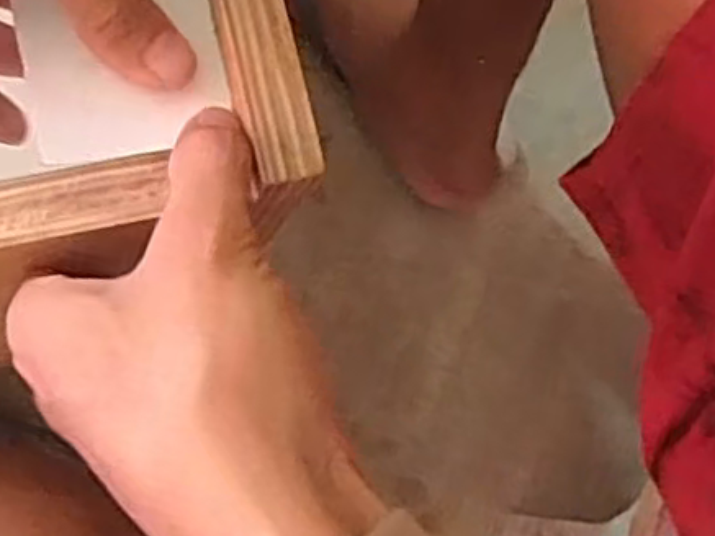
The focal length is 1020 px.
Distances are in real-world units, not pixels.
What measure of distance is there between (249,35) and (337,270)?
0.401m

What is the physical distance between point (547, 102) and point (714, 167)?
14.27 inches

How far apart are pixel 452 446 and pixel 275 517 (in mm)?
481

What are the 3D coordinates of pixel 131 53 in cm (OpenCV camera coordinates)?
(-6.5, -6.2, 28.6)

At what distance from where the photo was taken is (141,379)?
244 mm

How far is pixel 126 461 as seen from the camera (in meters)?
0.243

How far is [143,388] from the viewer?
0.243 metres

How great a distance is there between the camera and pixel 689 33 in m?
0.376

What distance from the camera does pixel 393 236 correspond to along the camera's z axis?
71.3 centimetres

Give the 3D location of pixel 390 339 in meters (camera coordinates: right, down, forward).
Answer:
(0.020, 0.047, 0.697)

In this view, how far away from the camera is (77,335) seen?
10.12 inches

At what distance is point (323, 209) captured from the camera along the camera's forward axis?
700 millimetres

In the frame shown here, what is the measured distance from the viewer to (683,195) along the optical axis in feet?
1.359

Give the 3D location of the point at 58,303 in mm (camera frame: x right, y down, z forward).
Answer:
(-80, 10, 265)

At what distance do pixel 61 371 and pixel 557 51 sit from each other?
22.30 inches

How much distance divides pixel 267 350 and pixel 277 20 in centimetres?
10.4

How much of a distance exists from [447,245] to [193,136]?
45.9 centimetres

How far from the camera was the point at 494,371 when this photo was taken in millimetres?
714
